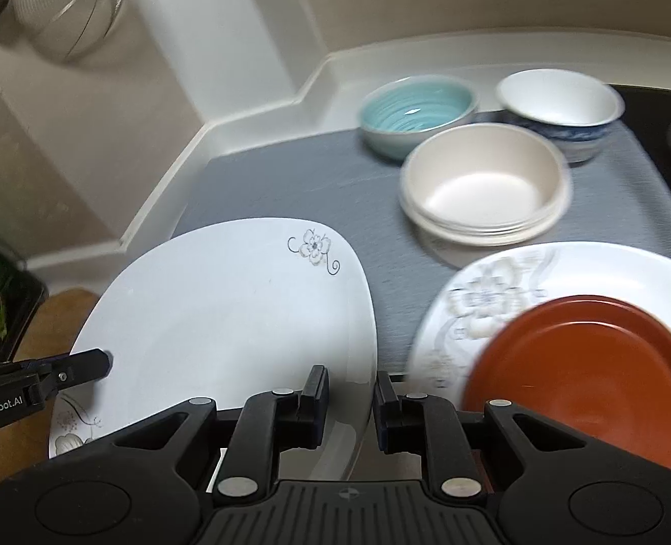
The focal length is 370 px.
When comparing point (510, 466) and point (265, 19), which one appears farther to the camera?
point (265, 19)

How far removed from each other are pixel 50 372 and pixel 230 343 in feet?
0.35

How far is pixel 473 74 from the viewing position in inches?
18.19

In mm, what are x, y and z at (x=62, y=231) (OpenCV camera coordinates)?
(-344, -55, 386)

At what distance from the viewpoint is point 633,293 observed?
0.19 m

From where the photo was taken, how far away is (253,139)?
0.50 metres

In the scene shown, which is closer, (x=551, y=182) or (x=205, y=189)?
(x=551, y=182)

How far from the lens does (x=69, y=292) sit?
439 millimetres

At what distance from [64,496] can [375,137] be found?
1.155 ft

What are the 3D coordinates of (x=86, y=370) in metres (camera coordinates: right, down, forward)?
(-0.138, 0.053, 0.172)

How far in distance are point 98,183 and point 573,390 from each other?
0.46 metres

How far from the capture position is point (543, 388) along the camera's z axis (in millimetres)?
191

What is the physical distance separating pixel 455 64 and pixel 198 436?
57.2 centimetres

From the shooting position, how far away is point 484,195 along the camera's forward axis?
0.30 m

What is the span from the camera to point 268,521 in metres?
0.05

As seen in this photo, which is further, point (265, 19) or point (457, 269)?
point (265, 19)

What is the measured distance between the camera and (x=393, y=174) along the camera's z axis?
364mm

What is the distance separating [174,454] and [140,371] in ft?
0.51

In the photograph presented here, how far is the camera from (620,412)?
16.3 centimetres

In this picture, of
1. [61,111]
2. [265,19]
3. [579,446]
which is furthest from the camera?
[265,19]

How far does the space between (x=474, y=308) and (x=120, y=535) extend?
0.736 feet

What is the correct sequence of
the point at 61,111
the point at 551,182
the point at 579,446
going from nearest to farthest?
1. the point at 579,446
2. the point at 551,182
3. the point at 61,111

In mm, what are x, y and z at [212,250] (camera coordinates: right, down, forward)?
(-70, -13, 207)
